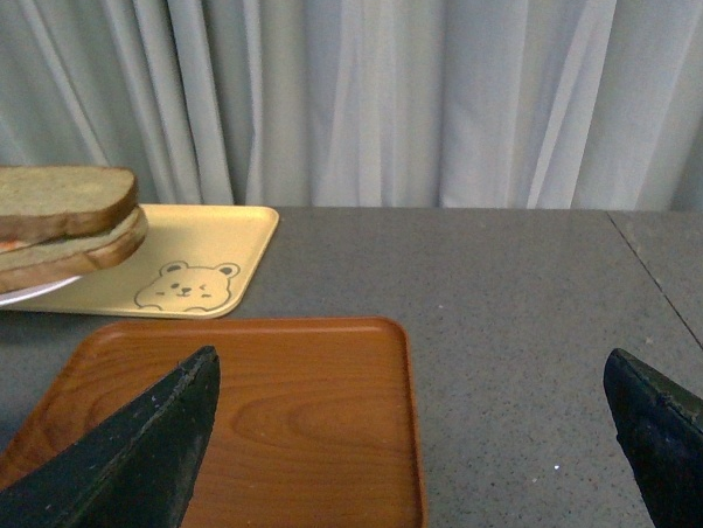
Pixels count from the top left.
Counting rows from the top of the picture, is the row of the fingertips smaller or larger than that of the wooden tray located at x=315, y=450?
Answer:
The row number is smaller for the fingertips.
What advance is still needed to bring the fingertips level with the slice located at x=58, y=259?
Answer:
Approximately 251 mm.
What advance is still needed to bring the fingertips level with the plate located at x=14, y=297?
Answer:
Approximately 236 mm.
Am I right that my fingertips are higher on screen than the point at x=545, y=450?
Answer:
Yes.
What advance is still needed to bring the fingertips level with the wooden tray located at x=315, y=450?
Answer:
Approximately 152 mm.
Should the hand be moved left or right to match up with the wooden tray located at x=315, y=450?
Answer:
That's left.
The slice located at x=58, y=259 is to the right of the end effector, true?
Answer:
No
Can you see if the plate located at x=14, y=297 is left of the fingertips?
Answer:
Yes
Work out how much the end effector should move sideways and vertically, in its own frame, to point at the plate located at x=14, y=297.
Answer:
It's 306 mm left and 150 mm down in the gripper's frame.
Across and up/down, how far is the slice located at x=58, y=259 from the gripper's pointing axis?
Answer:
Go 269 mm left and 123 mm down.
